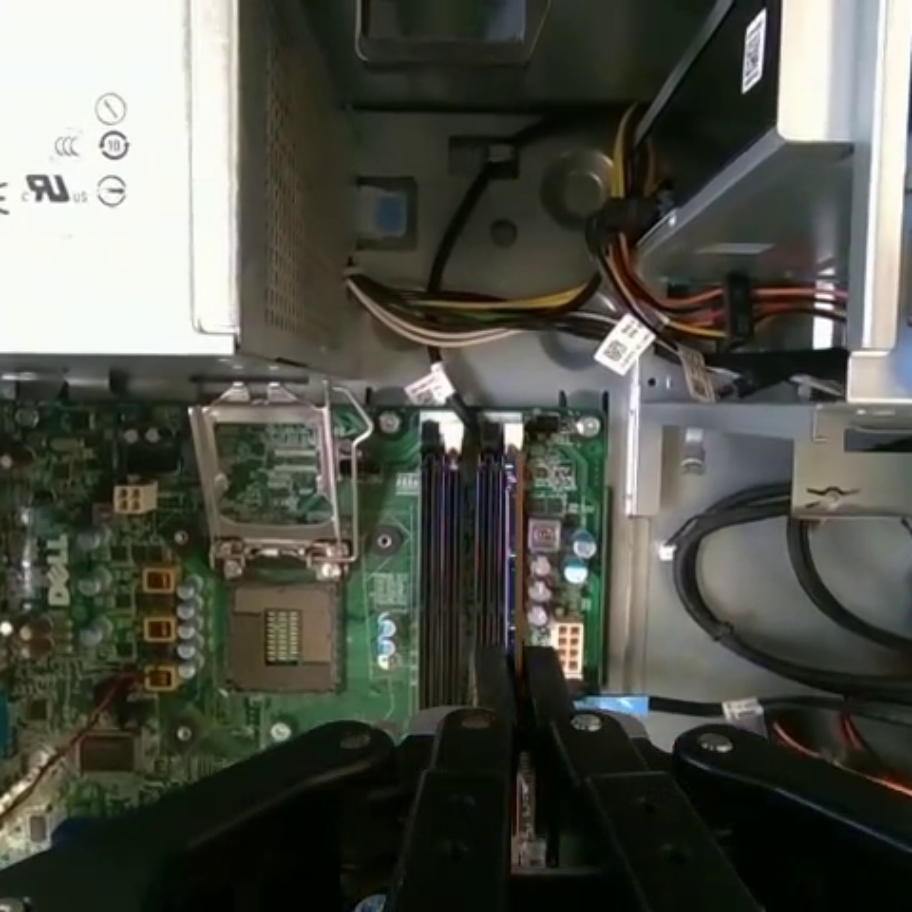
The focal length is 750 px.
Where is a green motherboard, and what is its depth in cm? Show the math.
Pixel: (164, 664)
Edges: (2, 640), (604, 621)
Size in the image = √((604 − 2)² + (640 − 621)²) = 602 px
Real size ≈ 22.3 cm
Depth = focal length × real size ÷ size in the image = 750 × 22.3 ÷ 602 = 27.8 cm
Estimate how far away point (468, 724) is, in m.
0.120
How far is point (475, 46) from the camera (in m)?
0.129
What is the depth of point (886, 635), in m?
0.270
